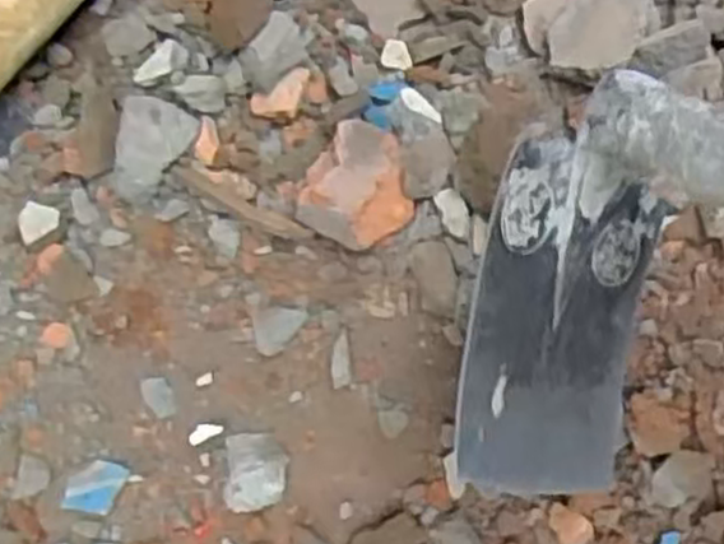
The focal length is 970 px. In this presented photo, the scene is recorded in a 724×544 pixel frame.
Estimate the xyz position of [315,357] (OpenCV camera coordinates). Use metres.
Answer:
(-0.039, 0.073, 0.834)

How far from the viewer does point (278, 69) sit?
2.914ft

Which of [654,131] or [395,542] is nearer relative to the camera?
[654,131]

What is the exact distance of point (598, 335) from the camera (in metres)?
0.666

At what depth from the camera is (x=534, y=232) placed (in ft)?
2.015

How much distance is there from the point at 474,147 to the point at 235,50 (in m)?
0.249

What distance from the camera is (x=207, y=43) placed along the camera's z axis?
0.913 meters

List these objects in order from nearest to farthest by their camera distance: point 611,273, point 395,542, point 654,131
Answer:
point 654,131, point 611,273, point 395,542

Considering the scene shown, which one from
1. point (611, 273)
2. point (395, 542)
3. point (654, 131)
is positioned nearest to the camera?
point (654, 131)

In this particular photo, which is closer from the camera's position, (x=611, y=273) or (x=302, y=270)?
(x=611, y=273)

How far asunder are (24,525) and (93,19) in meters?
0.445

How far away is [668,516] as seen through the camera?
0.708 m

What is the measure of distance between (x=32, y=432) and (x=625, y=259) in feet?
1.608

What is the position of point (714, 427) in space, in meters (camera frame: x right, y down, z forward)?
(0.261, 0.115, 0.707)

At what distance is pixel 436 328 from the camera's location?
839 millimetres

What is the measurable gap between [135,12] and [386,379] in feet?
1.358

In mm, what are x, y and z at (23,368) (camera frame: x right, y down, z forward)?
(-279, 80, 818)

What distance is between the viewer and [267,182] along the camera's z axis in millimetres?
905

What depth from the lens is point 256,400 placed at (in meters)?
0.825

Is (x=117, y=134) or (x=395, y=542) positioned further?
(x=117, y=134)

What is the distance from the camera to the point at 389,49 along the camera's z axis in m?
0.902

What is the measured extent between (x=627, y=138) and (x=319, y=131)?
38.3 cm

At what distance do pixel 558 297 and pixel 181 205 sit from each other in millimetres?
388
